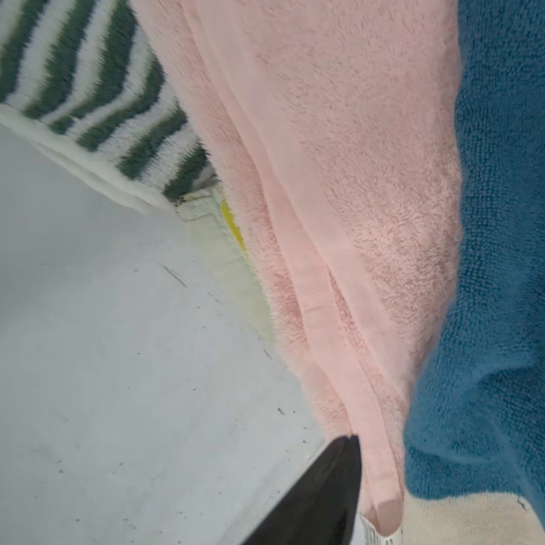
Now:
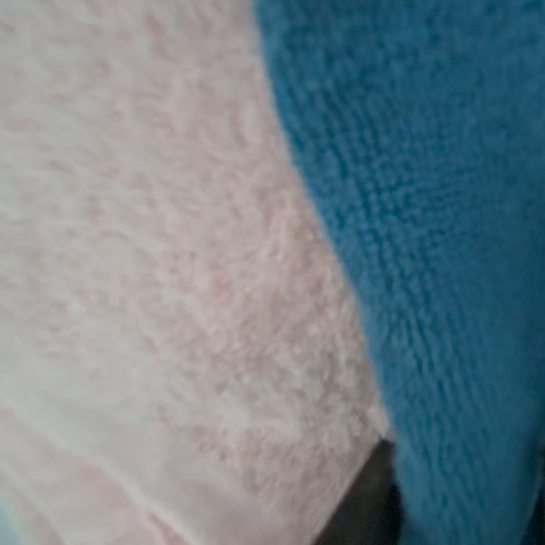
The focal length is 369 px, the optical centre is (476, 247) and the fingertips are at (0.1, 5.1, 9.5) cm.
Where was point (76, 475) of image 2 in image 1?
[315, 267]
